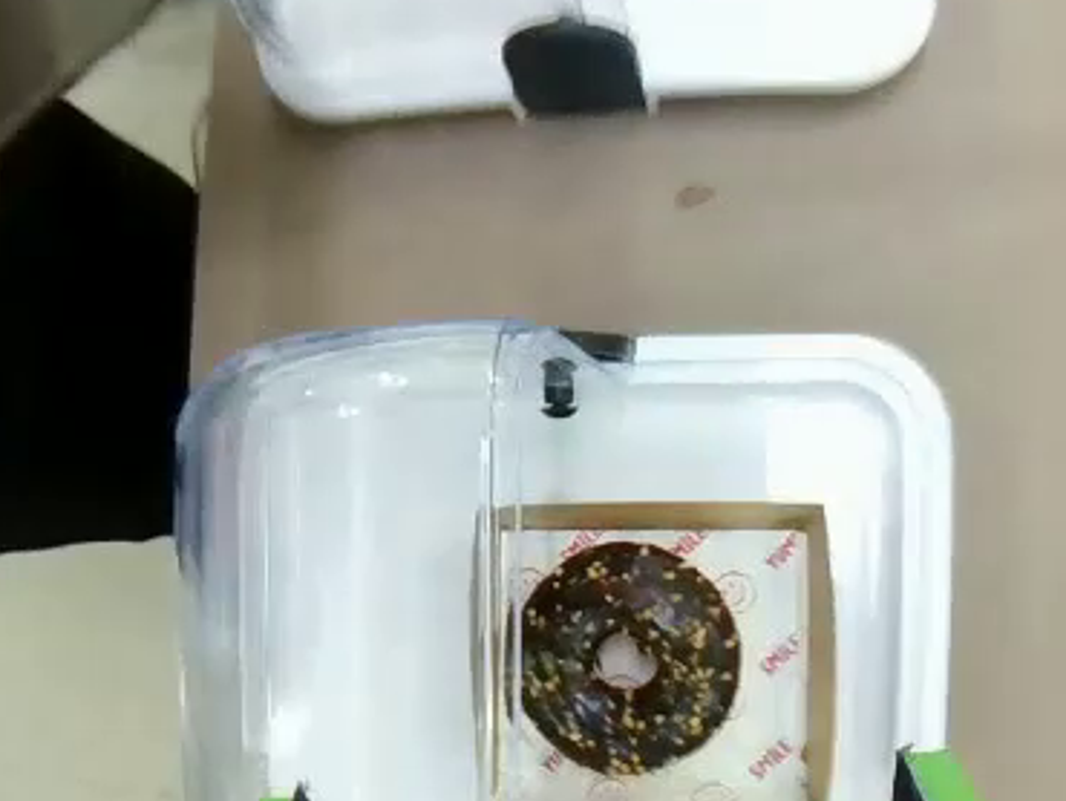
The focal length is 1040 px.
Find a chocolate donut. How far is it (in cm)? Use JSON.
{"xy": [623, 586], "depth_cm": 41.3}
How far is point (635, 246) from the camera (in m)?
0.444
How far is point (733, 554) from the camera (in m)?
0.414
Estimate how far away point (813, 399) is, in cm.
41.3
